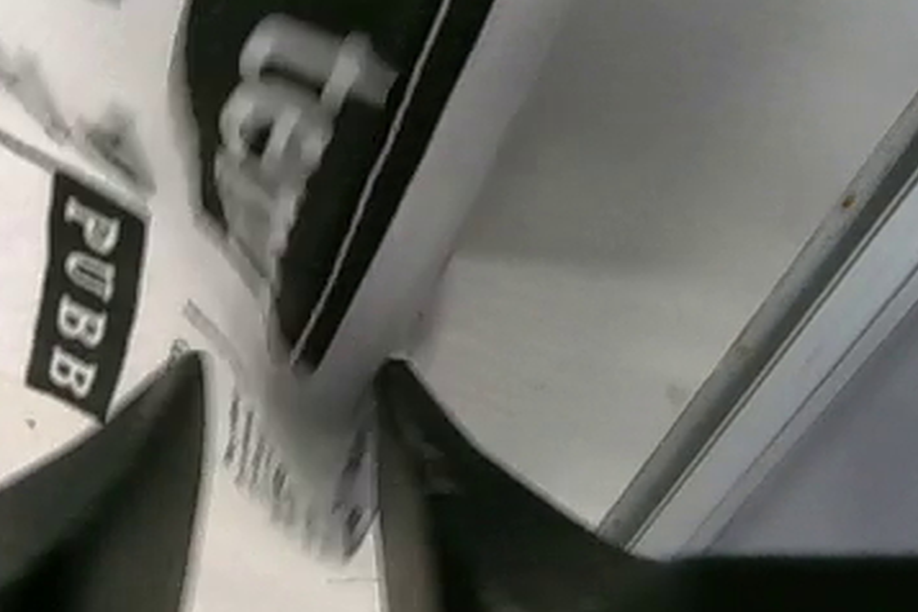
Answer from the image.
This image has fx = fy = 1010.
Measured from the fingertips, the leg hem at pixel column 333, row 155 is 1.3 in away.
